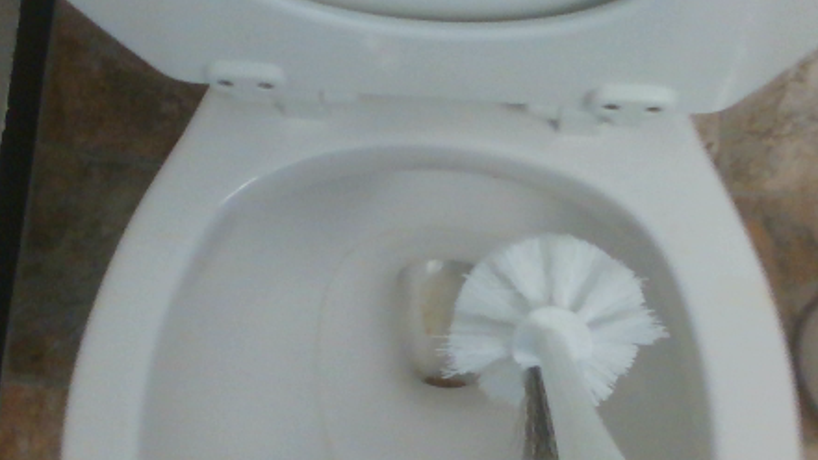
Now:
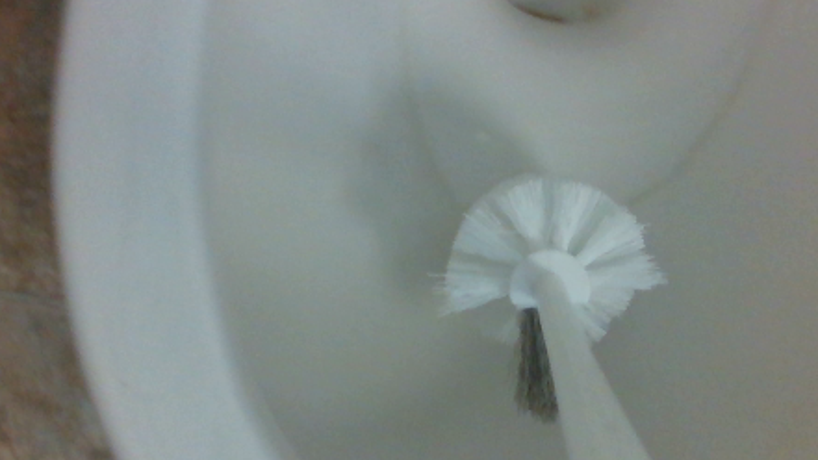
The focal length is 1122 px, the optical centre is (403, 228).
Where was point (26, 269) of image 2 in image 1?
out of view
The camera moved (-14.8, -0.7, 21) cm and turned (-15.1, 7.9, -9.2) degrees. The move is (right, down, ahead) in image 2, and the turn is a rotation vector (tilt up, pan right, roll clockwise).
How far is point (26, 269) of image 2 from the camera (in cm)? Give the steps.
Match in image 1: out of view, so can't triangulate
Depth ~ 65.4 cm
